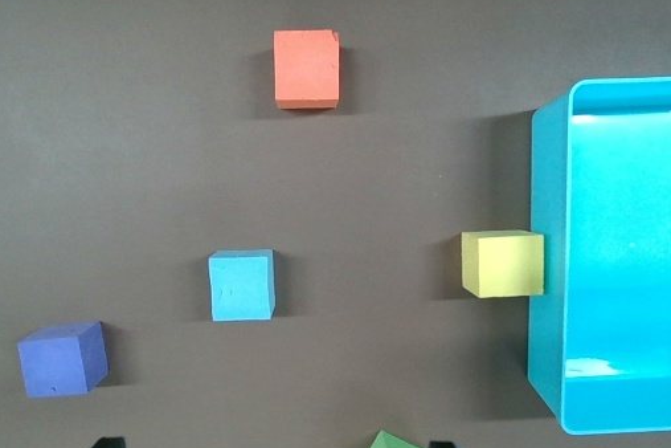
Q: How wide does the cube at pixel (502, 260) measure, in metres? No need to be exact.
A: Approximately 0.08 m.
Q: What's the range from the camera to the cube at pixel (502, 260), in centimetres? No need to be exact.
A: Approximately 49 cm.
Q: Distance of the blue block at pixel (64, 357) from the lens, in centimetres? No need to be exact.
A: The depth is 51 cm.
